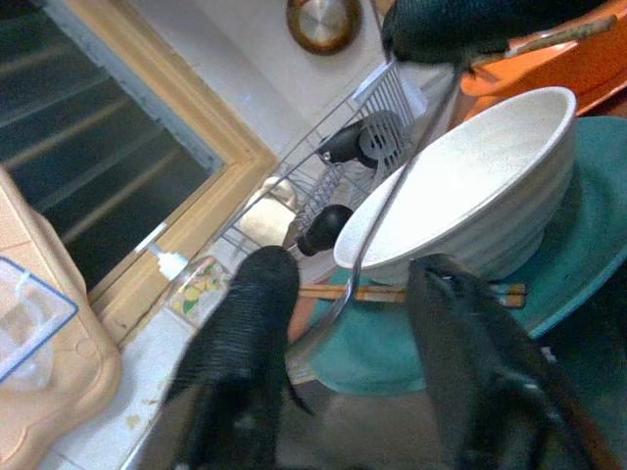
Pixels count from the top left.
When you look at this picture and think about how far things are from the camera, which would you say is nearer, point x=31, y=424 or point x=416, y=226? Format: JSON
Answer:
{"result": "point x=416, y=226"}
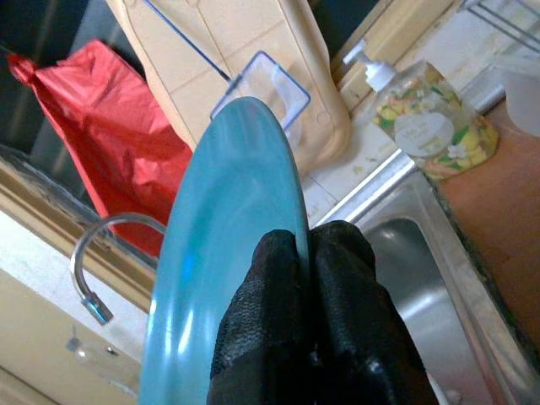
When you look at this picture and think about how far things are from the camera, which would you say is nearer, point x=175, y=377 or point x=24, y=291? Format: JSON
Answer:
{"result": "point x=175, y=377"}
